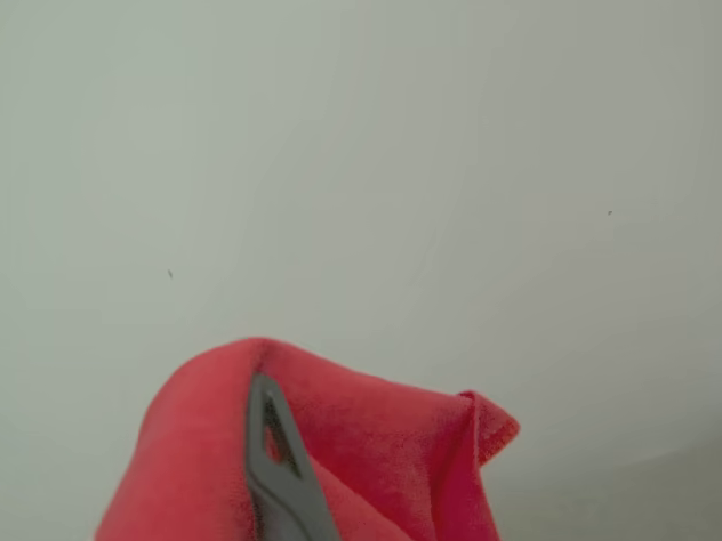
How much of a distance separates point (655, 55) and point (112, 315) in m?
0.705

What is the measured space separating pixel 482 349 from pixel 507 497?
7.95 inches

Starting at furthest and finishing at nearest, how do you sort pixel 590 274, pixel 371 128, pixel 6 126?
pixel 590 274
pixel 371 128
pixel 6 126

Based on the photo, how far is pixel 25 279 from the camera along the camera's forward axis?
0.567 metres

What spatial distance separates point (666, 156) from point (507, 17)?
0.860 feet

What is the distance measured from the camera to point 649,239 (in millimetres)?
784

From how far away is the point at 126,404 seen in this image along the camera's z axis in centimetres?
60.6

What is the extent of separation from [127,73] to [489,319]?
0.505 meters

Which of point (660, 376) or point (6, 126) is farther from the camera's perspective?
point (660, 376)

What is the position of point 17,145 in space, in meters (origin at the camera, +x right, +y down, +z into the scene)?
(-0.362, -0.137, 0.559)

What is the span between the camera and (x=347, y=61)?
0.658 m

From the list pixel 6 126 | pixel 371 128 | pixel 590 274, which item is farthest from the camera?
pixel 590 274

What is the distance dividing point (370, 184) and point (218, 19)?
0.785ft

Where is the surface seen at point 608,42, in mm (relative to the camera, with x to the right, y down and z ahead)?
(277, -258, 747)

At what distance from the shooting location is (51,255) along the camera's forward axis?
574 millimetres

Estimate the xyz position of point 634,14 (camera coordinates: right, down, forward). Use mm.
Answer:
(307, -290, 754)

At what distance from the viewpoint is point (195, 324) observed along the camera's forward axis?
62.6 centimetres

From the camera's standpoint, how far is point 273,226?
25.45 inches

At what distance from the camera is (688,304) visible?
810 mm

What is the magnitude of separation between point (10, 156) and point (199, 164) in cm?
20.1

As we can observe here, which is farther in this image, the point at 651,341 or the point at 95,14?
the point at 651,341

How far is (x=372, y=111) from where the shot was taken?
671mm

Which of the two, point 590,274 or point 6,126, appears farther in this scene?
point 590,274
